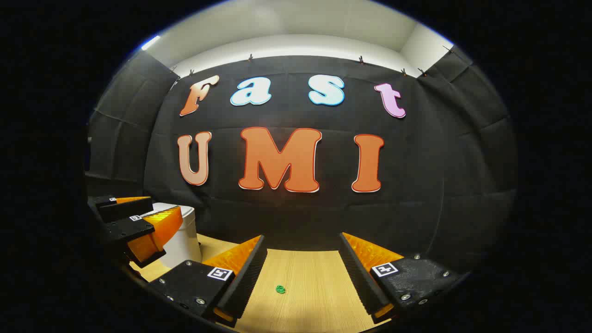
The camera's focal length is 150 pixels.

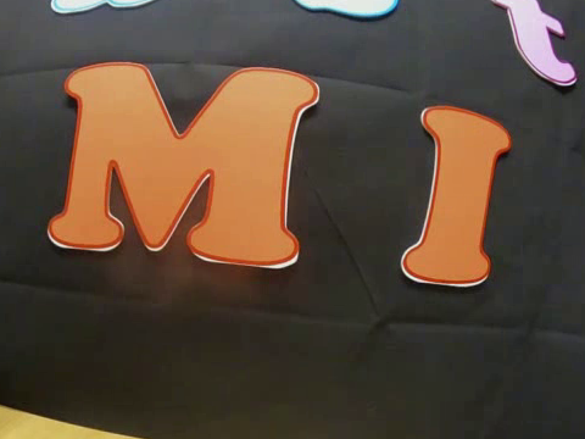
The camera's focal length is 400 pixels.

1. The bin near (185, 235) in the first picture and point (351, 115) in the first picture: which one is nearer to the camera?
the bin near (185, 235) in the first picture
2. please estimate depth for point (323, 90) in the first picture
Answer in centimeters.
roughly 63.7cm
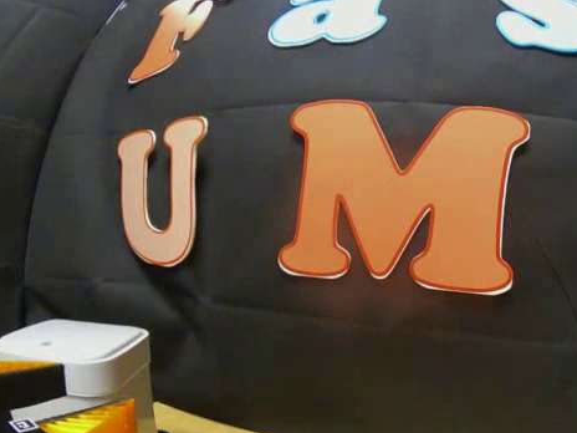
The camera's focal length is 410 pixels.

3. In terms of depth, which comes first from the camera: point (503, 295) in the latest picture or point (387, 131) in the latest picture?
point (503, 295) in the latest picture
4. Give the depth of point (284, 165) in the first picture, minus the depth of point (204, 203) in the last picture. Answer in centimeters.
-10.5cm
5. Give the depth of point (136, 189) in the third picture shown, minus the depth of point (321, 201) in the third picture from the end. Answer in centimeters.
17.2cm
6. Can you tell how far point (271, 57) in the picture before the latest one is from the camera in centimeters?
roughly 52.0cm
